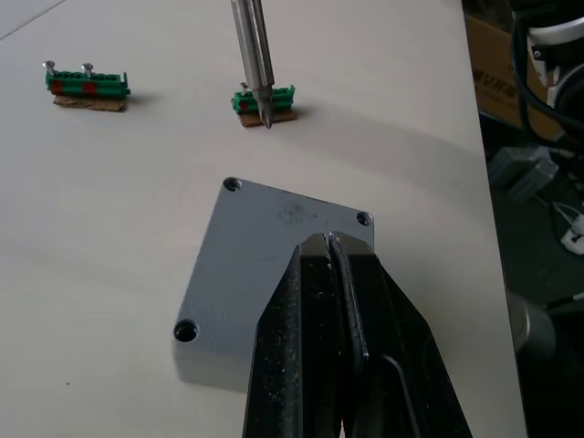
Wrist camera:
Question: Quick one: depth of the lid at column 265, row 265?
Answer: 0.143 meters.

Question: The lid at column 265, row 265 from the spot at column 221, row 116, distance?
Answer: 0.164 meters.

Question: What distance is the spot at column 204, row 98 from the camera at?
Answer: 0.277 meters.

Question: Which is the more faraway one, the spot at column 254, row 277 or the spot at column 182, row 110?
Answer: The spot at column 182, row 110.

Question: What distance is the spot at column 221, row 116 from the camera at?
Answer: 0.270 meters.

